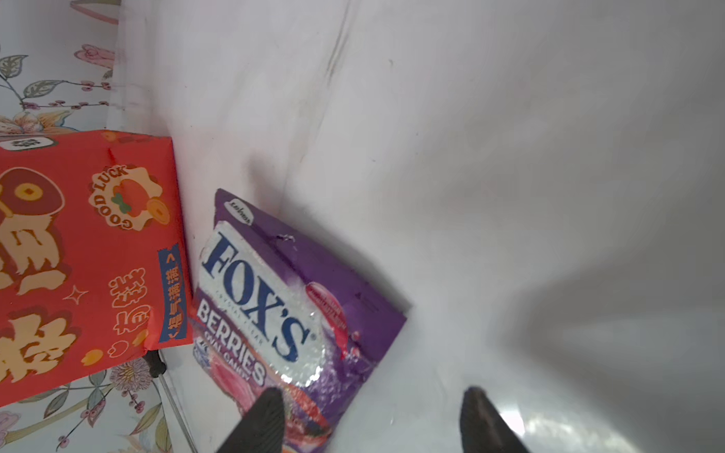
A straight line from the surface at (211, 292) to the surface at (565, 203) would be 16.2 centimeters long.
Between the surface at (79, 245) and the surface at (451, 363), the distance is 29.6 centimeters.
The camera is separated from the surface at (724, 125) by 6.2 centimeters.
The scene depth at the surface at (211, 292) is 17.9 centimeters.
From the lens, the surface at (79, 245) is about 27.5 centimeters away.
The straight-line distance between the surface at (225, 354) and the surface at (724, 125) is 19.7 centimeters.
In this photo, of the surface at (225, 354) and the surface at (451, 363), the one closer to the camera is the surface at (451, 363).
